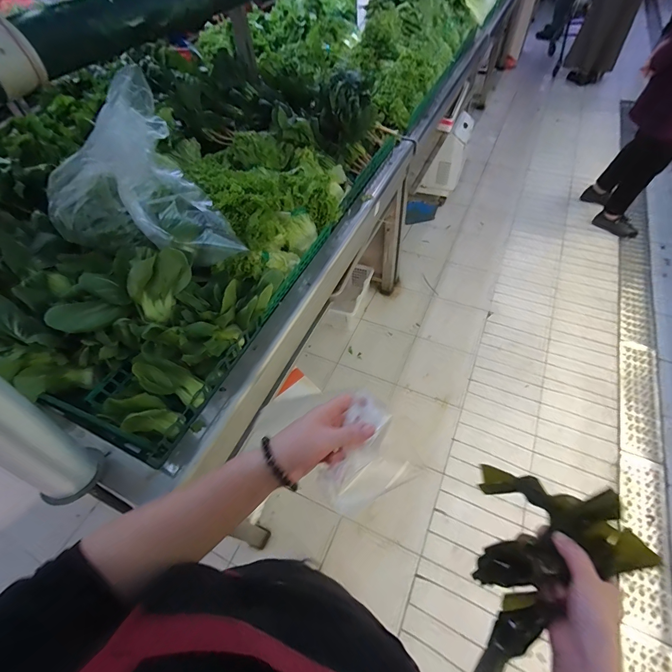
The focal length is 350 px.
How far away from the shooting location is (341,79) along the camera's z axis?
0.933 m

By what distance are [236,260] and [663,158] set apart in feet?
6.064

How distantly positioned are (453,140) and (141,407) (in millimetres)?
1839

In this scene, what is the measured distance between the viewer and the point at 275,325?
79.4cm

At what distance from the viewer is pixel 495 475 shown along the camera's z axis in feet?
1.555

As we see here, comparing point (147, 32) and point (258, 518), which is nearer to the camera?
point (147, 32)

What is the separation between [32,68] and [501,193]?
2099 millimetres

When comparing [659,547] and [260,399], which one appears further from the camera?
[659,547]

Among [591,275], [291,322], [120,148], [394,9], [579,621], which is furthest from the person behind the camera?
[591,275]

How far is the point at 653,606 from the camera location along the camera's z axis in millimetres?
1007

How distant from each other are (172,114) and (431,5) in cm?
110.4

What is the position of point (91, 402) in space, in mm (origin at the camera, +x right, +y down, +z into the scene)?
(-425, 115, 600)

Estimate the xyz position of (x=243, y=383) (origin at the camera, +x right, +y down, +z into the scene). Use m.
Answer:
(-0.190, 0.098, 0.714)

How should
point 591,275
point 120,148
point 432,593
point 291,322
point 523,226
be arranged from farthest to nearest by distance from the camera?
point 523,226, point 591,275, point 432,593, point 291,322, point 120,148

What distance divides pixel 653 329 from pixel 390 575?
4.889 ft

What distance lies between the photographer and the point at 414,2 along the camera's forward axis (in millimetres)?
1319

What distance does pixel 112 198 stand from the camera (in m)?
0.637

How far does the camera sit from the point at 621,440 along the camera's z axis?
4.237 feet

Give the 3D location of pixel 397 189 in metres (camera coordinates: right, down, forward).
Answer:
(0.226, -0.540, 1.269)

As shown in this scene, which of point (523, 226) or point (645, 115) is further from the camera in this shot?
point (523, 226)

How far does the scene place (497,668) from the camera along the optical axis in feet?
1.074

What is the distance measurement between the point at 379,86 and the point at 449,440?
1335 mm

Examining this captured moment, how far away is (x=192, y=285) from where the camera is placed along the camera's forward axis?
68.2 centimetres
